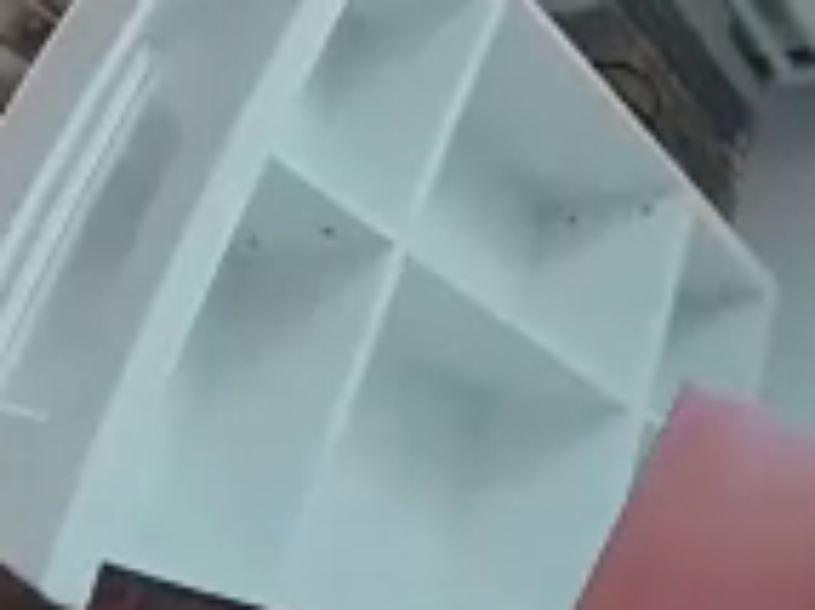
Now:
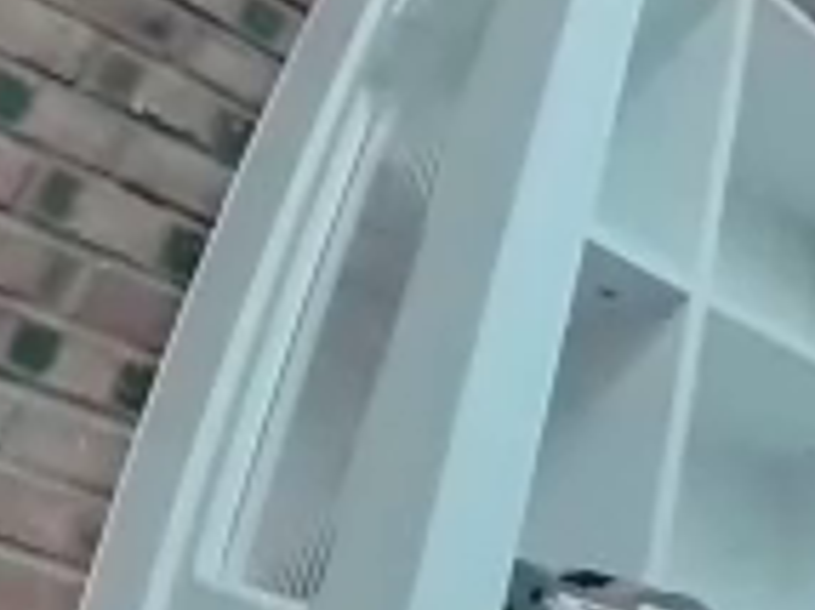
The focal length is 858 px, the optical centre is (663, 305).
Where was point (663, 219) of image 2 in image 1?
[385, 179]
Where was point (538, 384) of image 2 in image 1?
[197, 302]
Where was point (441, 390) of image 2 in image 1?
[147, 297]
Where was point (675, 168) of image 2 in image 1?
[405, 136]
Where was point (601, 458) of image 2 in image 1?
[299, 365]
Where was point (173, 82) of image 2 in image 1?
out of view
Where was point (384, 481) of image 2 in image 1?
[110, 341]
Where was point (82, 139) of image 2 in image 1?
out of view
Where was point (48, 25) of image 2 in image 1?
out of view
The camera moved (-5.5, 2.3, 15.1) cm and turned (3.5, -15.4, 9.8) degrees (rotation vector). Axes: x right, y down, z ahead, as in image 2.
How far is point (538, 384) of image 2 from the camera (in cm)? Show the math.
Match in image 1: (197, 302)
Lens distortion: too large to triangulate
Depth by eye ≈ 15.3 cm
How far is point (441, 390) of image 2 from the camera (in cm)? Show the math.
Match in image 1: (147, 297)
Lens distortion: too large to triangulate
Depth by eye ≈ 15.3 cm
